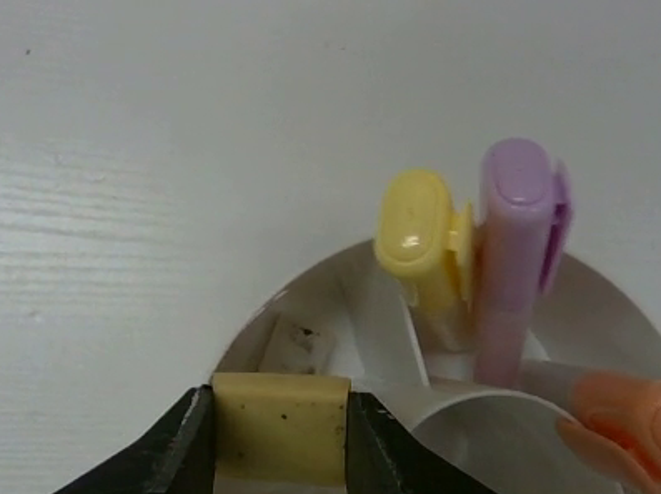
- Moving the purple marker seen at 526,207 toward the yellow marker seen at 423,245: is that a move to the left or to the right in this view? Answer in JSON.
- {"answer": "left"}
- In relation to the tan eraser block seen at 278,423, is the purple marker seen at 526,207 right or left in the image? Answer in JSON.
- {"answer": "right"}
